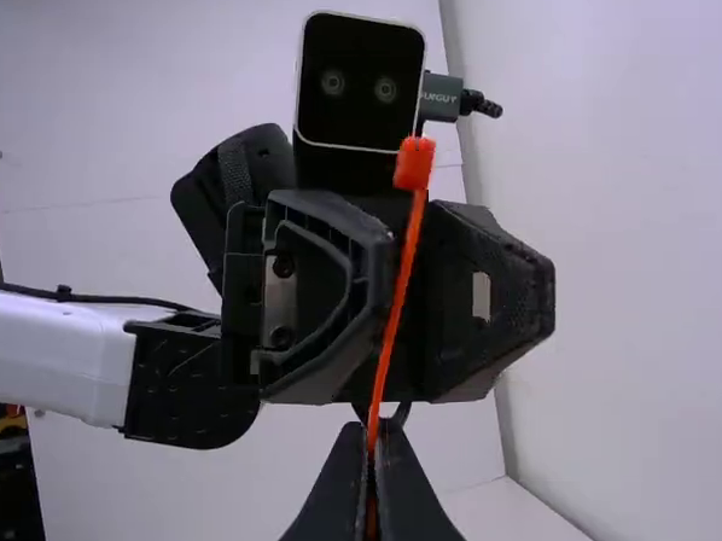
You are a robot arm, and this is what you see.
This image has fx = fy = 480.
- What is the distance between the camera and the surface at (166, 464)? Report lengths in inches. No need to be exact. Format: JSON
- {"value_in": 30}
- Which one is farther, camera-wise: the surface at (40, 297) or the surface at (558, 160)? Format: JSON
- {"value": "surface at (558, 160)"}
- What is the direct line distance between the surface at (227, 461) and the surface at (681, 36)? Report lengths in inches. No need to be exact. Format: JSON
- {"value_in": 33}
